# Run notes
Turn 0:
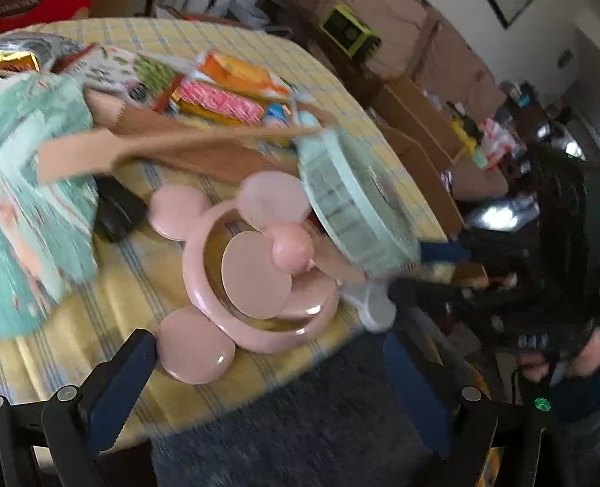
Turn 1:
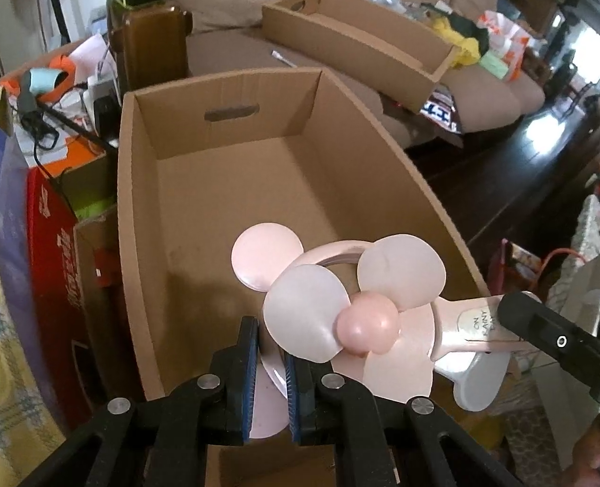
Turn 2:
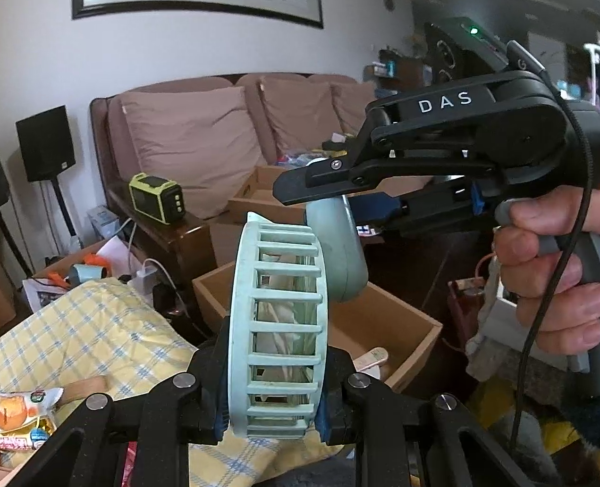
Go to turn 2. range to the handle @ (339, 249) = 12.2cm
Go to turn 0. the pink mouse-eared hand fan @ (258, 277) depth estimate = 13.1cm
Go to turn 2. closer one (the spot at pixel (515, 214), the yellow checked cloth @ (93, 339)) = the spot at pixel (515, 214)
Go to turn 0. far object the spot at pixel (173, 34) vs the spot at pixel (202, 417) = the spot at pixel (173, 34)
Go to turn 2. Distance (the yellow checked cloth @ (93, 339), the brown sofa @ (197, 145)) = 80.7cm
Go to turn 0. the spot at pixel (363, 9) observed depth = 74.0cm
